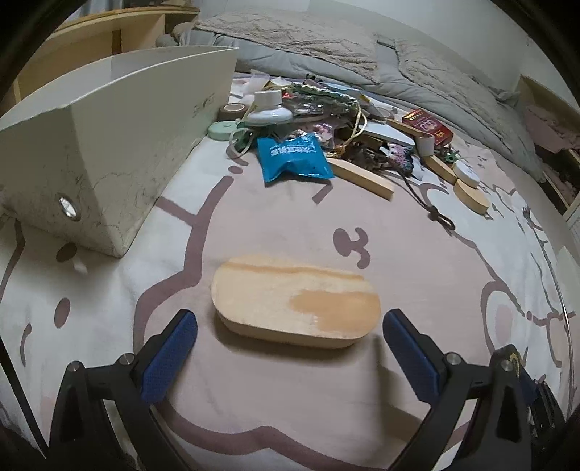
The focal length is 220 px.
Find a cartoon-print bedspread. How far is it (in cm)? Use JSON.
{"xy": [246, 403], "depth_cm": 8.7}
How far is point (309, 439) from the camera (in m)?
0.078
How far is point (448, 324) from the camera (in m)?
0.124
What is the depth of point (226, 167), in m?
0.198
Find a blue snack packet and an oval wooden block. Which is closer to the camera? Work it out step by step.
Blue snack packet: at (299, 156), depth ≈ 19.6 cm
Oval wooden block: at (266, 298), depth ≈ 10.4 cm
Comparison: 10.4 < 19.6
Answer: oval wooden block
